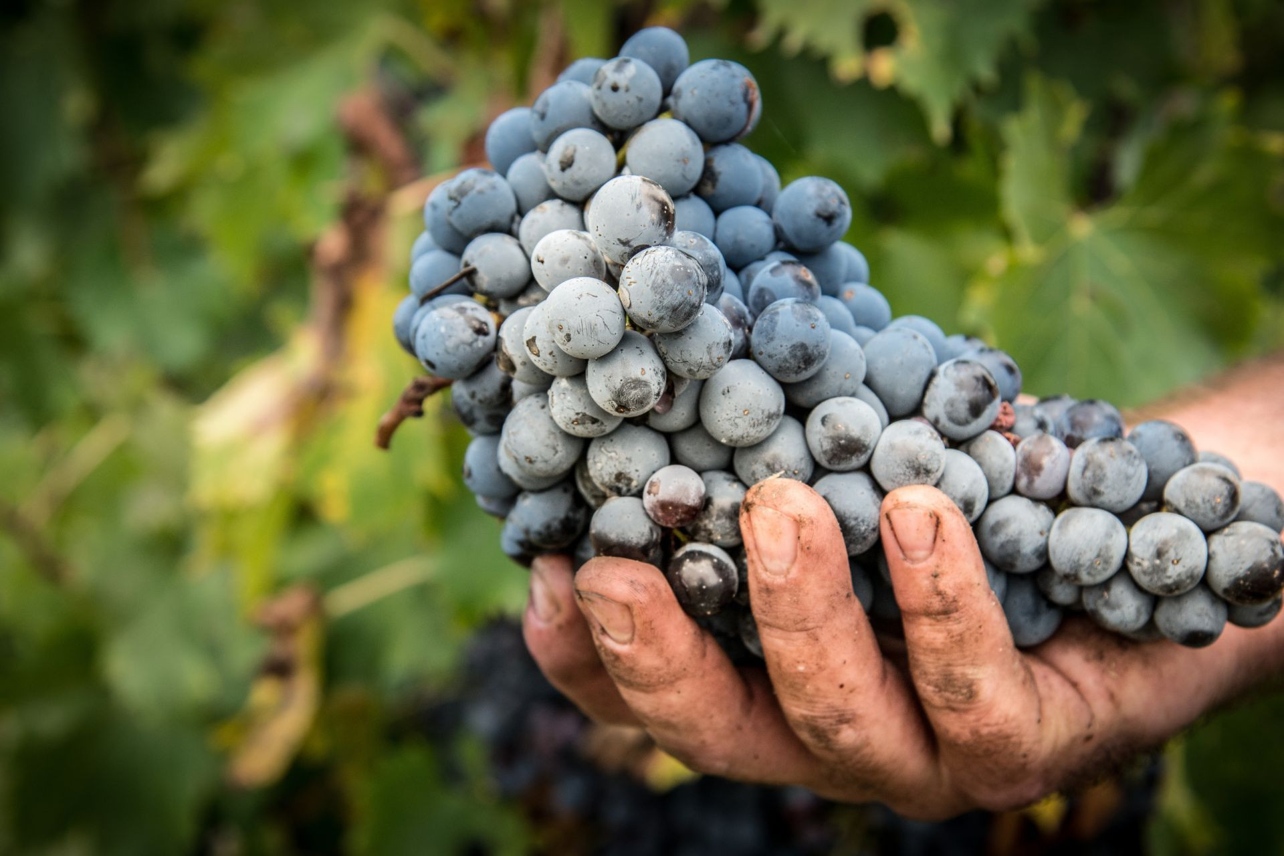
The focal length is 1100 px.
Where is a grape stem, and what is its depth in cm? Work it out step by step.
Location: (407, 407)
Opposite edges: (375, 444), (435, 376)
Apparent size = √((435 - 375)² + (444 - 376)²) = 91 px
Actual size ≈ 1.7 cm
Depth = focal length · actual size / apparent size = 1100 · 1.7 / 91 = 20.5 cm
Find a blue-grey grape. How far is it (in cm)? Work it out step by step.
Location: (831, 374)
Opposite edges: (795, 406), (859, 348)
Apparent size = √((859 - 795)² + (406 - 348)²) = 86 px
Actual size ≈ 1.5 cm
Depth = focal length · actual size / apparent size = 1100 · 1.5 / 86 = 19.2 cm
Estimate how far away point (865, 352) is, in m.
0.20
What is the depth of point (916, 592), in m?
0.19
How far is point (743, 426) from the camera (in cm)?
18.2
